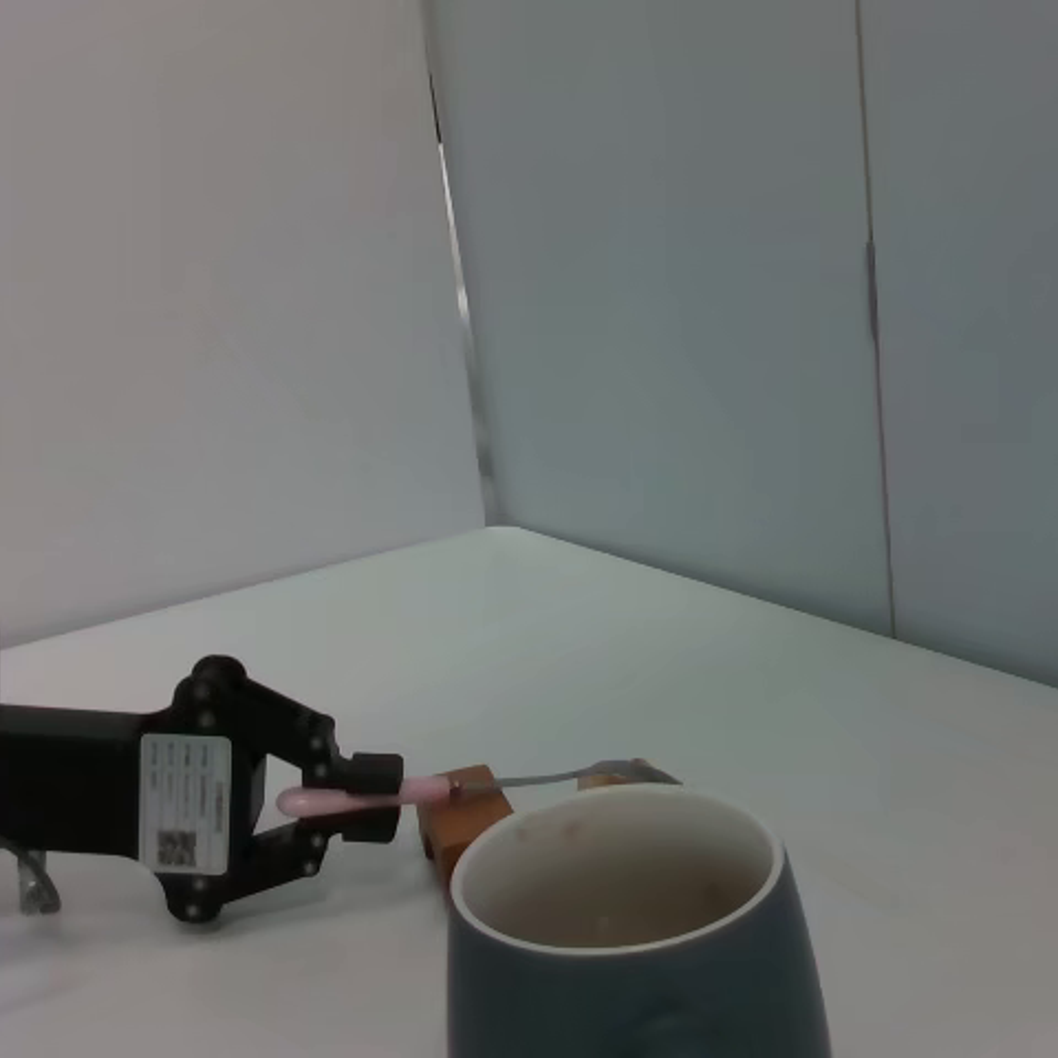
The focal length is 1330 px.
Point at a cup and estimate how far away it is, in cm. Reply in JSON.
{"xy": [631, 915], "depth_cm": 33.4}
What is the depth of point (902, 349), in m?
0.65
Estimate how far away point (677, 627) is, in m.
0.76
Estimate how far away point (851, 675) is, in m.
0.66
